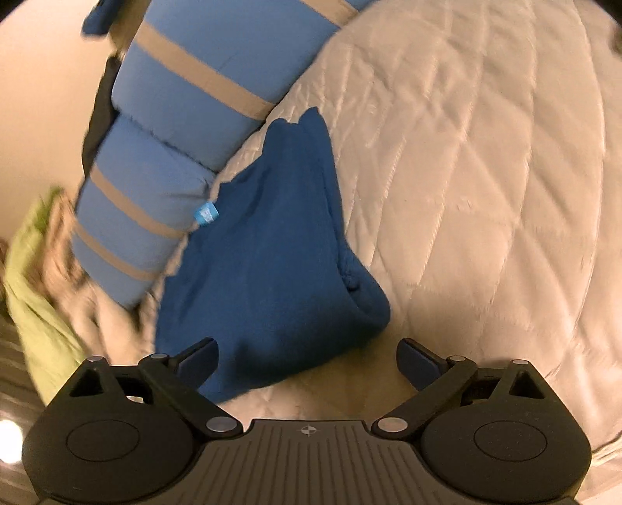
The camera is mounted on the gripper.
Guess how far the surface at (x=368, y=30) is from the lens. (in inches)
9.7in, roughly.
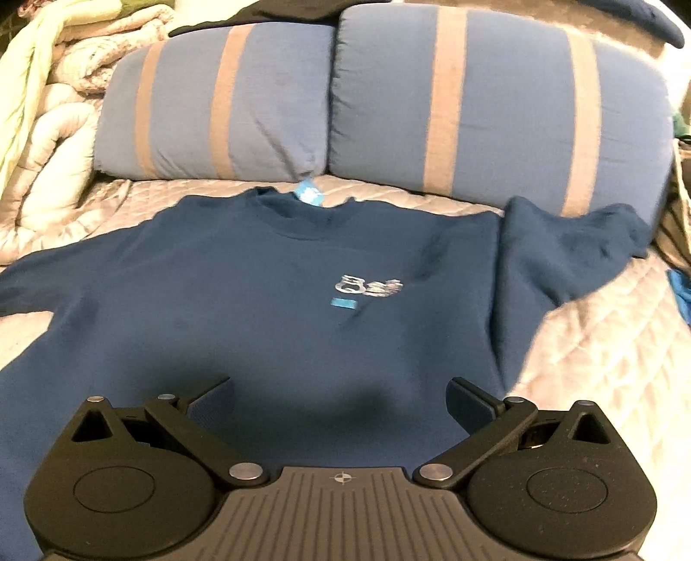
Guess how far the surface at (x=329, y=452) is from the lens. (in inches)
7.2in, roughly.
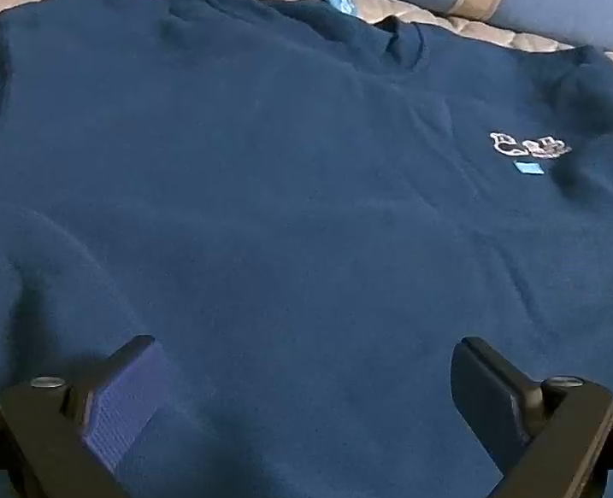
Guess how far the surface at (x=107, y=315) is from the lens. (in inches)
7.7in, roughly.
